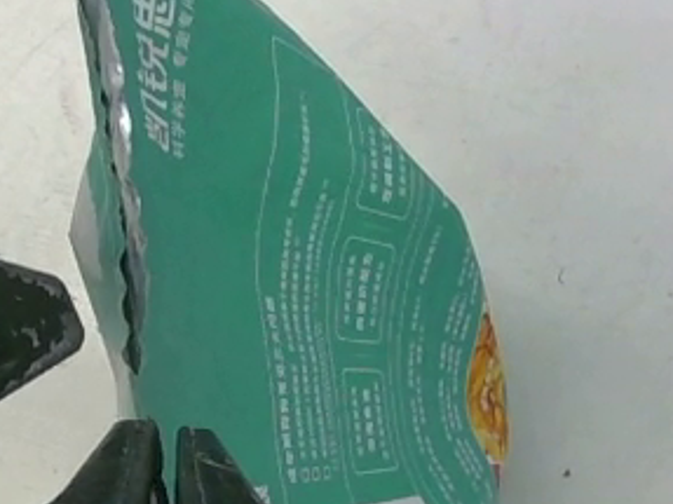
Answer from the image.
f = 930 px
**What's the distance to point (287, 402) from the camera position? I need it in m. No need to be exact.**
0.21 meters.

**camera to point (378, 477) distance pls
I need it in m. No need to be exact.**
0.24 meters.

**Which of point (458, 498) and point (397, 97) is the camera farther from?**
Point (397, 97).

**I need to know if point (653, 153) is closer than 0.4 meters to the camera.**
No.

**Give the depth of point (488, 106) relative to the camera. I need it in m. No need to be exact.**
0.54 meters.

**I'd like the distance from the camera to point (420, 158). I need it in m. No need to be exact.**
0.53 meters.

**Can you measure point (488, 106) to point (420, 158)? I need it in m. No need to be exact.**
0.05 meters.

